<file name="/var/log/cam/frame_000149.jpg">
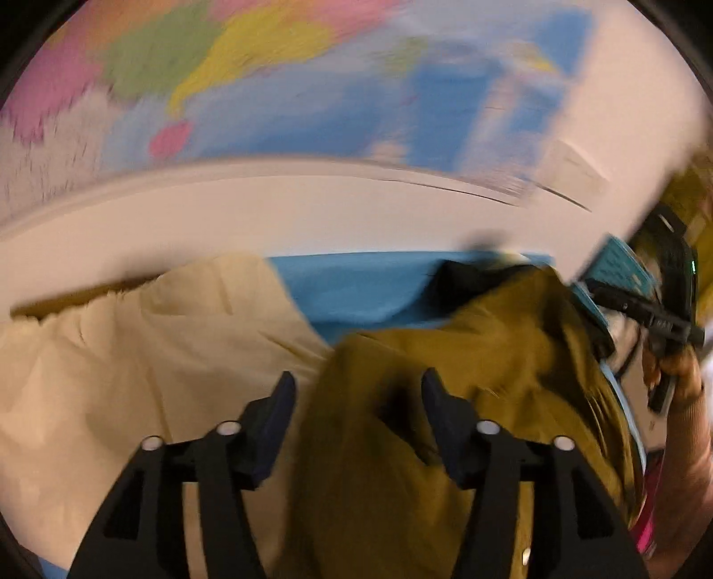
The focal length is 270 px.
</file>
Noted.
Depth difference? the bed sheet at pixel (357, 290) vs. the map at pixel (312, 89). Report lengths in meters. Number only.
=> 0.19
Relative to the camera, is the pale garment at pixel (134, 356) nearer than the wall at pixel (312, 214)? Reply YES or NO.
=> YES.
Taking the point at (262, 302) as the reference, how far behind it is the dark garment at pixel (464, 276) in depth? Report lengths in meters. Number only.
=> 0.11
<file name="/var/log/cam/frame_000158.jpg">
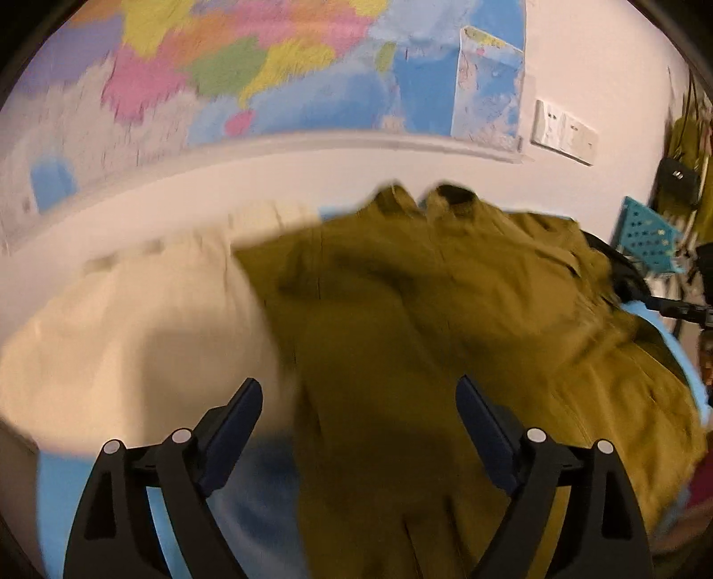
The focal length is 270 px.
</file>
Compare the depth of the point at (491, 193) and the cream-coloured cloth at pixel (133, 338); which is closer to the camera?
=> cream-coloured cloth at pixel (133, 338)
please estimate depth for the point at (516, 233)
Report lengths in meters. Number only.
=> 0.31
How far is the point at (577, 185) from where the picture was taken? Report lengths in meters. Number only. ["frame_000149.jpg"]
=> 0.38
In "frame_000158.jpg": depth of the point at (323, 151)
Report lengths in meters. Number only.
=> 0.28
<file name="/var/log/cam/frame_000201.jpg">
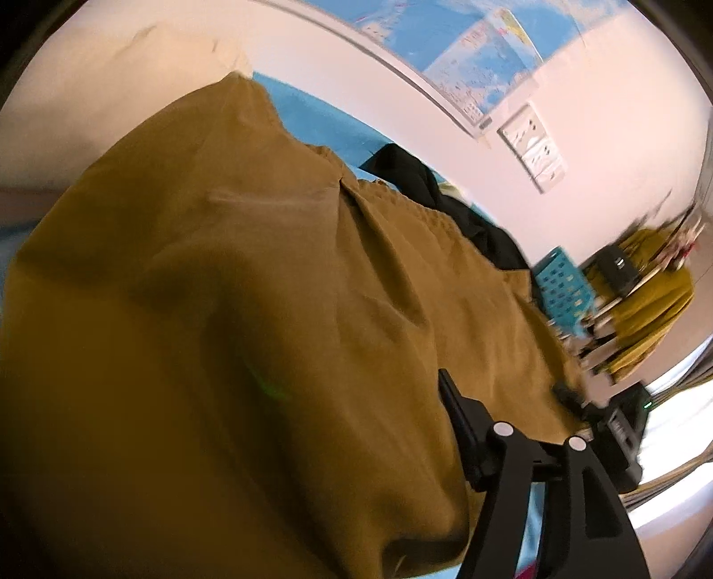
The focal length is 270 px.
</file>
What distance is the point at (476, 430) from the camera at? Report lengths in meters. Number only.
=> 0.08
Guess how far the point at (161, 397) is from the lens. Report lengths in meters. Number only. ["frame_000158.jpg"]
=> 0.12
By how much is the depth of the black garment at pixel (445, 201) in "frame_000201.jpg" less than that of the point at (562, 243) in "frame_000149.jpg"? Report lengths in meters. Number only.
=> 0.20
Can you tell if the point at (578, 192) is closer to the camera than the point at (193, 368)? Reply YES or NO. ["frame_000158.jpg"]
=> NO.
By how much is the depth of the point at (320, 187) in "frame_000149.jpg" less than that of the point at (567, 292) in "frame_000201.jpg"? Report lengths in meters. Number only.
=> 0.43
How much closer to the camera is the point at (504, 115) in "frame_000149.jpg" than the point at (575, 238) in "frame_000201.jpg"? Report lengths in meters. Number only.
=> 0.44
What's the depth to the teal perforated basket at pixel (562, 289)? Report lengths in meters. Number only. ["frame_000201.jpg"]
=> 0.69
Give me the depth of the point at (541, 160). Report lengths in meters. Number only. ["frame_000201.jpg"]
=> 0.40
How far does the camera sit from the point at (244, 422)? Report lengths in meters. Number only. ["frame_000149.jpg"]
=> 0.08
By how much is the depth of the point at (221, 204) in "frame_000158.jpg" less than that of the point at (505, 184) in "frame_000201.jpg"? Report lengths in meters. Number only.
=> 0.17
